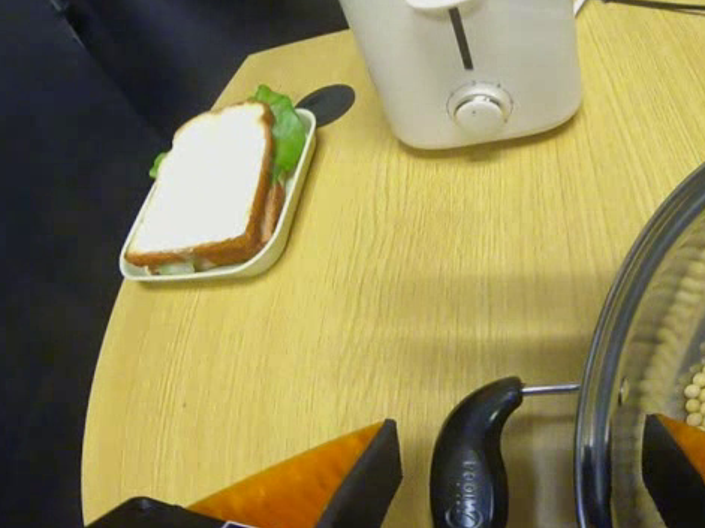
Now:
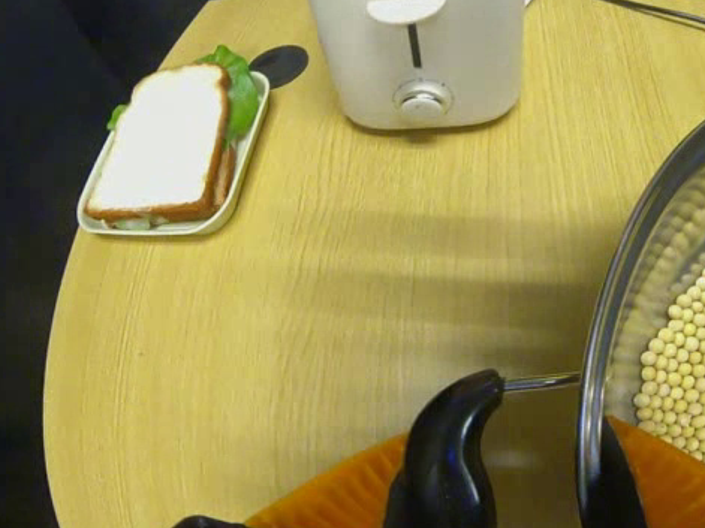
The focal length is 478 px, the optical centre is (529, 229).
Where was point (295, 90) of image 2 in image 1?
[344, 125]
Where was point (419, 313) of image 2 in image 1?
[497, 343]
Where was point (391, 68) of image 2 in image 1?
[440, 72]
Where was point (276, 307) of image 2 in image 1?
[333, 347]
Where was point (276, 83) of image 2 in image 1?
[323, 119]
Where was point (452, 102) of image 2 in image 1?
[511, 105]
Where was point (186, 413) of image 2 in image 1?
[232, 469]
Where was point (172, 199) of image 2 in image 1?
[215, 237]
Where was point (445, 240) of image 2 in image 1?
[523, 257]
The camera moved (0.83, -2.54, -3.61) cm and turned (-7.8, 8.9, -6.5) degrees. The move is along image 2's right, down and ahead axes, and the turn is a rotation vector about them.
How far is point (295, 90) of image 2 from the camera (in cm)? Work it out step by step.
Match in image 1: (344, 125)
Lens distortion: too large to triangulate
Depth: about 31.8 cm
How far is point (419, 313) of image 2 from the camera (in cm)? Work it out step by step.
Match in image 1: (497, 343)
Lens distortion: too large to triangulate
Depth: about 24.5 cm
